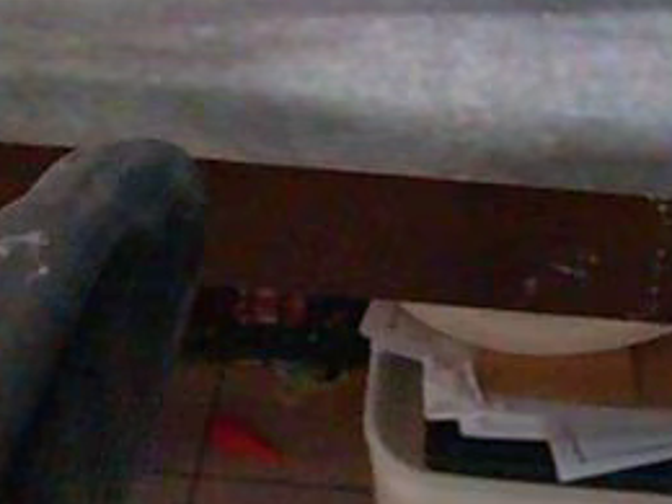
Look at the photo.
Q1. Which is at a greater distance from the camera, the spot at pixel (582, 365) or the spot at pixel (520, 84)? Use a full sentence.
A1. Checking the spot at pixel (582, 365) against the spot at pixel (520, 84), the farther from the camera turns out to be the spot at pixel (582, 365).

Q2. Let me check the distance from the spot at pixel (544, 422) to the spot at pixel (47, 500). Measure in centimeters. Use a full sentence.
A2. A string stretched from the spot at pixel (544, 422) to the spot at pixel (47, 500) would measure 58.2 cm.

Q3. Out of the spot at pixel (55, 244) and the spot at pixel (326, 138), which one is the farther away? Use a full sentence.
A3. In this photo, of the spot at pixel (55, 244) and the spot at pixel (326, 138), the more distant one is the spot at pixel (326, 138).

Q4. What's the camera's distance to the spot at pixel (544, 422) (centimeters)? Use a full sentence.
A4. The spot at pixel (544, 422) appears at a camera distance of 62.7 cm.

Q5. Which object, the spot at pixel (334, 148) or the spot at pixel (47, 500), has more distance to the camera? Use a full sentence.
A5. Of the spot at pixel (334, 148) and the spot at pixel (47, 500), the more remote from the camera is the spot at pixel (334, 148).

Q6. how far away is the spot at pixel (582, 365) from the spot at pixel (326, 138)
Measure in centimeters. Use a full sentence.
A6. distance from the spot at pixel (326, 138) to the spot at pixel (582, 365) is roughly 50.8 cm

